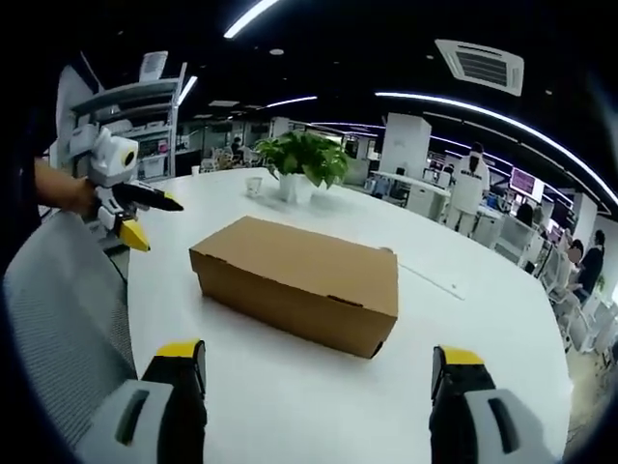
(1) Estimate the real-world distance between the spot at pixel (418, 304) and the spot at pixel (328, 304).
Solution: 235 millimetres
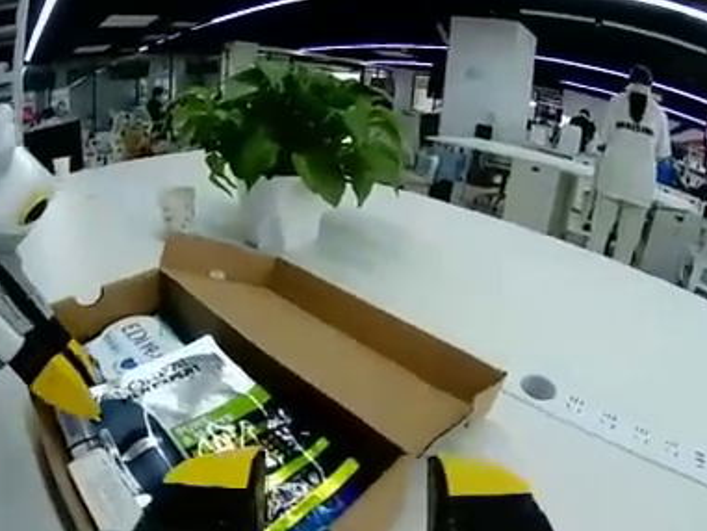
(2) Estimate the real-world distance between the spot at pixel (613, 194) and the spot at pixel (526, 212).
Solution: 856 millimetres
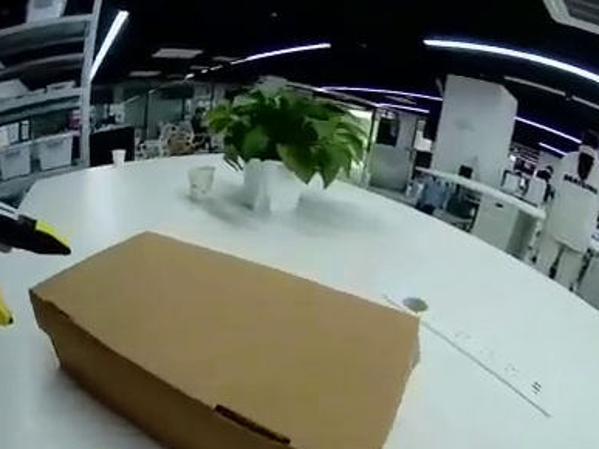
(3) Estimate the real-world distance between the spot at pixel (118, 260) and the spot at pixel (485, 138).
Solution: 5781 millimetres
